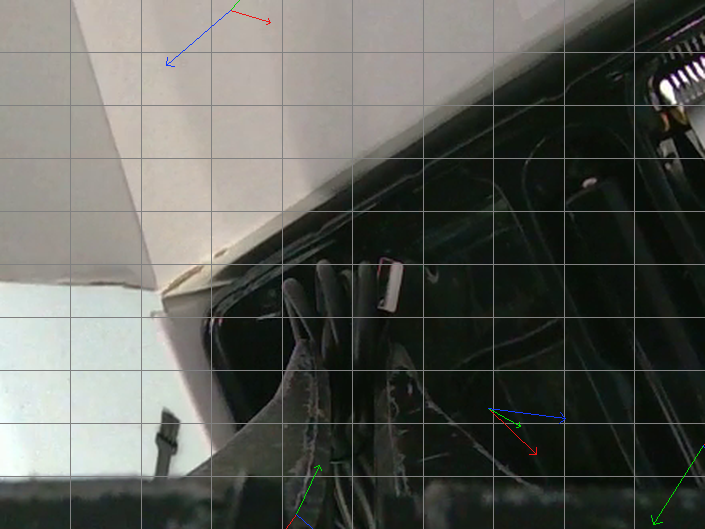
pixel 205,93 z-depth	18.5 centimetres
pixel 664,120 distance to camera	13.3 centimetres
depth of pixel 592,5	12.2 centimetres
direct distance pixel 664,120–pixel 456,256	7.3 centimetres
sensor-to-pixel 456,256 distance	19.4 centimetres
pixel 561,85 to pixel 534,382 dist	8.3 centimetres
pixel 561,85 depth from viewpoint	13.6 centimetres
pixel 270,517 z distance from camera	3.8 centimetres
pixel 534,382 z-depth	18.4 centimetres
